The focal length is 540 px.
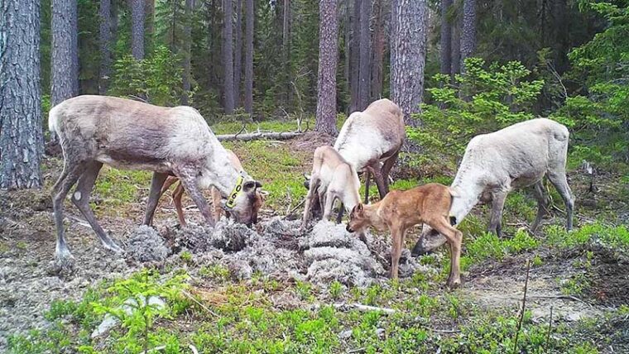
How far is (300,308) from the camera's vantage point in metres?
4.97

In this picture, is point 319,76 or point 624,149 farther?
point 319,76

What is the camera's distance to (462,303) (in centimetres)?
496

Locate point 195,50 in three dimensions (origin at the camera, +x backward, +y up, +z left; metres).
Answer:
(-30.27, 7.08, 6.62)

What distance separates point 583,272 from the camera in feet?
17.8

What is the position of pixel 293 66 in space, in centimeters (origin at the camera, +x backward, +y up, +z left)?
(-3131, 637, 122)

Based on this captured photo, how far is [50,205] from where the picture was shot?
7871 millimetres

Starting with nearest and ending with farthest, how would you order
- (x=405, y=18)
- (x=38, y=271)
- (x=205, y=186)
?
(x=38, y=271)
(x=205, y=186)
(x=405, y=18)

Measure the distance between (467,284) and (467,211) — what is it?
4.71ft

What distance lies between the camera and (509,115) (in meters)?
8.41

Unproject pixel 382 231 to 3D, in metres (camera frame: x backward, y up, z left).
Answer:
(-7.22, -0.72, -0.91)

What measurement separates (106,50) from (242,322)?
2001 centimetres

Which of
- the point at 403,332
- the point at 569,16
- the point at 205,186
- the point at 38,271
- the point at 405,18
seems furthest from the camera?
the point at 569,16

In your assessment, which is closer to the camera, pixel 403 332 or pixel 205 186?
pixel 403 332

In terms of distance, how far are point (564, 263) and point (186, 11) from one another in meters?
23.9

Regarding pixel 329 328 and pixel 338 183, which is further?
pixel 338 183

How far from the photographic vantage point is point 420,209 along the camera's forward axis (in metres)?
6.13

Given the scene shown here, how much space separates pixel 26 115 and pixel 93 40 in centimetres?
1661

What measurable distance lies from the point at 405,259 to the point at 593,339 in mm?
2462

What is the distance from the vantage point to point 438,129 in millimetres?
9383

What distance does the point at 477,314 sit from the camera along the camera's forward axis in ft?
15.4

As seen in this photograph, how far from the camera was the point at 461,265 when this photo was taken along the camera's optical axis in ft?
20.9

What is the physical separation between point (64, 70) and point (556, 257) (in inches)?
423
